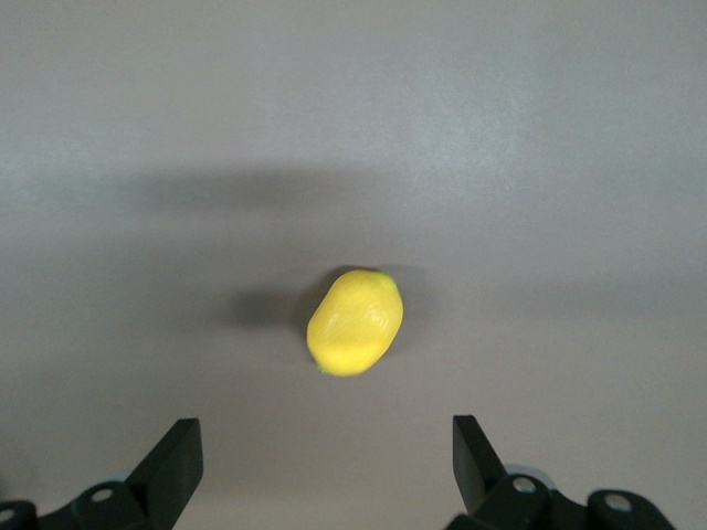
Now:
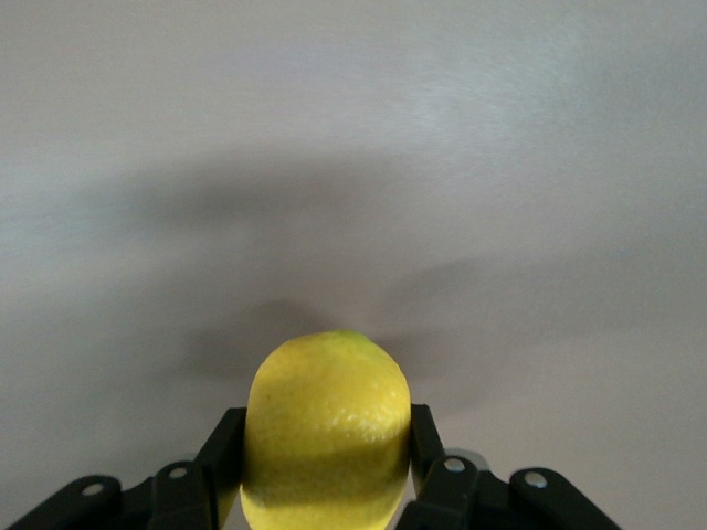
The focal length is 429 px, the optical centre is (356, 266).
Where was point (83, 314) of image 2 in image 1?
[175, 256]
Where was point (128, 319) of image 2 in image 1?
[204, 265]
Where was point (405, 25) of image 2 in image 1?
[413, 122]
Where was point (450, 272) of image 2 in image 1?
[414, 273]
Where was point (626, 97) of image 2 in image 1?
[536, 188]
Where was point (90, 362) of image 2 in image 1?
[171, 289]
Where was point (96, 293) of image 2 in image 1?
[187, 244]
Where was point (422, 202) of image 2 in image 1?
[404, 227]
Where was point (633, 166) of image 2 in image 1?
[535, 229]
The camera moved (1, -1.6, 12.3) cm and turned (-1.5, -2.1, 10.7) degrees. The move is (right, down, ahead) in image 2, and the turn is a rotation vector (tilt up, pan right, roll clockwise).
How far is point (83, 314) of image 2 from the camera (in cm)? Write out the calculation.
Match in image 1: (175, 256)
Lens distortion: small
Corrected for the turn = (175, 256) rotated by (1.5, 2.1, -10.7) degrees = (193, 277)
Shift in x = 193 - 83 = 110 px
Pixels from centre = 193 - 356 = -163 px
Depth = (focal length * move right - pixels from centre * move ahead) / shift = (429 * 1 - (-163) * 12.3) / 110 = (429 - (-2004.9)) / 110 = 2433.9 / 110 = 22.1 cm
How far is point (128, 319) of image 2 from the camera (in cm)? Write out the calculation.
Match in image 1: (204, 265)
Lens distortion: small
Corrected for the turn = (204, 265) rotated by (1.5, 2.1, -10.7) degrees = (223, 280)
Shift in x = 223 - 128 = 95 px
Pixels from centre = 223 - 356 = -133 px
Depth = (focal length * move right - pixels from centre * move ahead) / shift = (429 * 1 - (-133) * 12.3) / 95 = (429 - (-1635.9)) / 95 = 2064.9 / 95 = 21.7 cm
